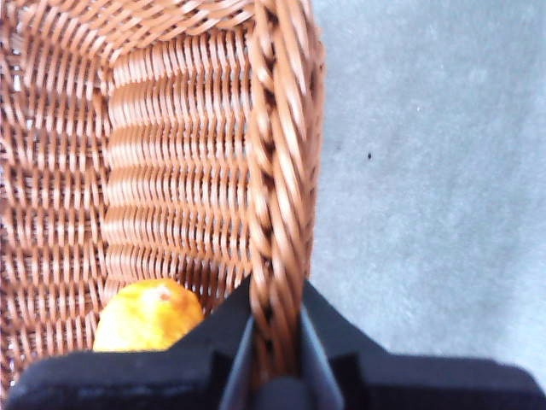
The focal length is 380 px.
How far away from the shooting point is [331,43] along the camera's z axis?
0.30 meters

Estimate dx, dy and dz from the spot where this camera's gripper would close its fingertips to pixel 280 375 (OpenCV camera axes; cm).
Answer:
(0.0, 1.9, -3.3)

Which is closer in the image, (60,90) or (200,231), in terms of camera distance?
(200,231)

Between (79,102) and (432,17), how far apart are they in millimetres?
241

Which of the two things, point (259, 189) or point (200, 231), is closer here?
point (259, 189)

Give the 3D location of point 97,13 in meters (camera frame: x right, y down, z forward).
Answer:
(-0.098, -0.102, 0.208)

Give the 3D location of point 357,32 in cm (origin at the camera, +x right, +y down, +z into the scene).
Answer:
(5.9, -13.0, 29.3)

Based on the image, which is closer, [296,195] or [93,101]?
[296,195]

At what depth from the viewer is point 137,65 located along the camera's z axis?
0.22 meters

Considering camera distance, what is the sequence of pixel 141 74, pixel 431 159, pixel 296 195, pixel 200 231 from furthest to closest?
pixel 431 159, pixel 141 74, pixel 200 231, pixel 296 195

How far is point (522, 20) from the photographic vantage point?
0.805ft

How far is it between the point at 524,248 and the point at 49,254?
11.12 inches

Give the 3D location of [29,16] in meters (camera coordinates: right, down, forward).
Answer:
(-0.140, -0.105, 0.215)

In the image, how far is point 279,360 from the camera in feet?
0.33

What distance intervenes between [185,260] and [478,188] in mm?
185

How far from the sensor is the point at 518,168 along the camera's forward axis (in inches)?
9.31

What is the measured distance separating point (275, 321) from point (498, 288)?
0.19 meters

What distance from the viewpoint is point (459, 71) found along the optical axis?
259 mm

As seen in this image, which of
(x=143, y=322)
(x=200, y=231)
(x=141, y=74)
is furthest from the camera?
(x=141, y=74)

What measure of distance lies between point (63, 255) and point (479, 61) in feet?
0.95

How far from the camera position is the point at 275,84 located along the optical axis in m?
0.10

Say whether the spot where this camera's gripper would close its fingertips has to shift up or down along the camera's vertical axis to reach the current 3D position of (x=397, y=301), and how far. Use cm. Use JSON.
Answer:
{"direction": "down", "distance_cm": 4.0}

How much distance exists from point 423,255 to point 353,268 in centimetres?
4.8

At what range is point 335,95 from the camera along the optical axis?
0.967 feet

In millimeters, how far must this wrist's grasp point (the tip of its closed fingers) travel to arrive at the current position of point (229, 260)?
55

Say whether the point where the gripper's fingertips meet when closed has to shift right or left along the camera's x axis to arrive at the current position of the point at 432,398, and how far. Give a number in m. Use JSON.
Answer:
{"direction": "right", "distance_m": 0.021}

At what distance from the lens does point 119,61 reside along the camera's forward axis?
0.23m
